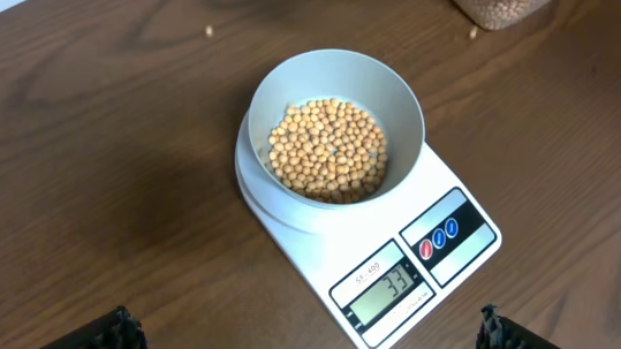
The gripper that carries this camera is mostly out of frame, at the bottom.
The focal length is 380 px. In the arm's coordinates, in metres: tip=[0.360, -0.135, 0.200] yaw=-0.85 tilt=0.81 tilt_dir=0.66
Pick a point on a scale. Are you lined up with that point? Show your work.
Scale: pixel (310, 244)
Spot straight below the gripper: (295, 338)
Gap right in the image ≈ 0.010 m
Gap up in the image ≈ 0.067 m
Image right, in the arm's axes = (cos(yaw), sin(yaw)) = (cos(-0.85), sin(-0.85)) = (0.660, -0.751)
Image up, in the arm's axes = (-sin(yaw), cos(yaw)) = (0.751, 0.660)
Move = gap right × image right + gap up × image up = 0.010 × (0.660, -0.751) + 0.067 × (0.751, 0.660) = (0.057, 0.037) m
New position = tip + move = (0.360, -0.135) + (0.057, 0.037) = (0.417, -0.098) m
Distance to move = √(0.057² + 0.037²) = 0.068 m
Lined up (within 0.02 m)? 0.068 ≥ 0.02, so no
